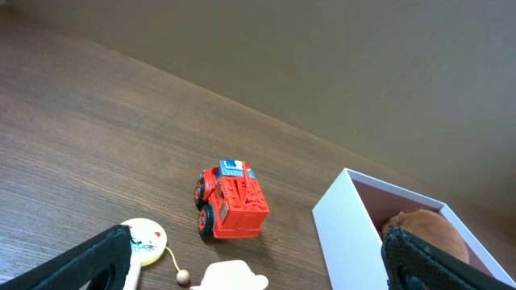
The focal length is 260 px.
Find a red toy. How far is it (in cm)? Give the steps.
Position in the image: (230, 198)
Edges: (232, 160), (232, 238)
Apparent span = 238 - 160 = 78 px
Physical span ≈ 8.4 cm
Distance from the camera = focal length * physical span / apparent span = 260 * 8.4 / 78 = 28.0 cm
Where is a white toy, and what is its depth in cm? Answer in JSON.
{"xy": [228, 275], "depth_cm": 22.0}
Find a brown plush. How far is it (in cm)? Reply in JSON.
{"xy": [423, 222], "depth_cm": 35.6}
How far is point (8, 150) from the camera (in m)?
0.28
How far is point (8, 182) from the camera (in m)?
0.25
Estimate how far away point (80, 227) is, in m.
0.24
